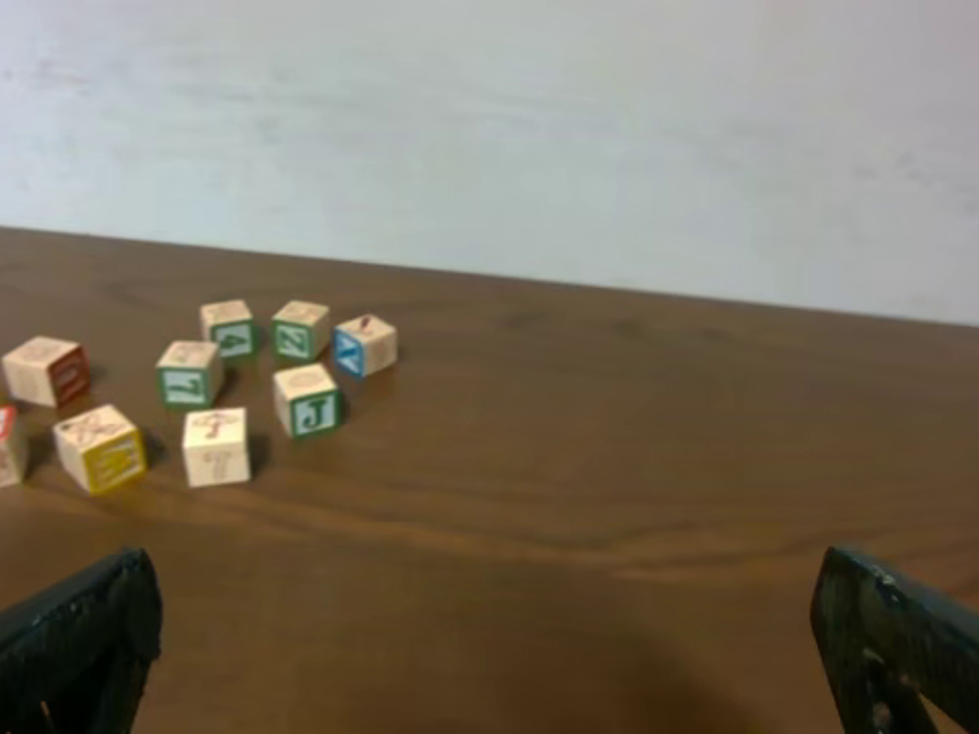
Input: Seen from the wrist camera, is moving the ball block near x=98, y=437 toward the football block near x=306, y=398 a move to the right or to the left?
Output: right
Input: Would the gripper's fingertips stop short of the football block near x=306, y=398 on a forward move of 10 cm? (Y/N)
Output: Y
